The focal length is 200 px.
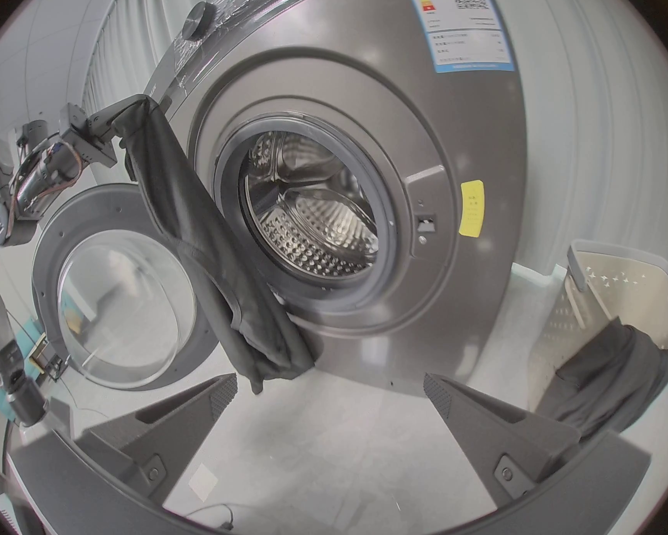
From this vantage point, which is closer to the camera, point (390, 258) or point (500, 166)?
point (500, 166)

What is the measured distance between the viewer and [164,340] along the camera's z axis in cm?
34.5

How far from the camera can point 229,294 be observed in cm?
26.4

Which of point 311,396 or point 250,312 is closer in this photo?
point 250,312

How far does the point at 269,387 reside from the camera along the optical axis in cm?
57.4

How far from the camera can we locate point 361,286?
0.998 feet

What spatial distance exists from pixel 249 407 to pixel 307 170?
0.748 metres

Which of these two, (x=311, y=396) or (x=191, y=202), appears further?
(x=311, y=396)

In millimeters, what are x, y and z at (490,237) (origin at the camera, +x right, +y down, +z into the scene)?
(158, -32, 173)

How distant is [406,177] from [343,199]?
36.9 cm

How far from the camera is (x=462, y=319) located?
245 millimetres

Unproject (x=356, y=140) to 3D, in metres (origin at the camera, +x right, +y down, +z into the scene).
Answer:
(0.024, -0.129, 0.185)

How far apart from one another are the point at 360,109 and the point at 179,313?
46.5 centimetres

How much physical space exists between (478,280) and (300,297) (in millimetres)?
304

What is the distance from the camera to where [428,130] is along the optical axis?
0.482 ft

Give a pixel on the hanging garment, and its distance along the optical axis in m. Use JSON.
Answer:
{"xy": [218, 272], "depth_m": 0.240}

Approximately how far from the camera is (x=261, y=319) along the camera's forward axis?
12.58 inches

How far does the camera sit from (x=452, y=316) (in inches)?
9.86
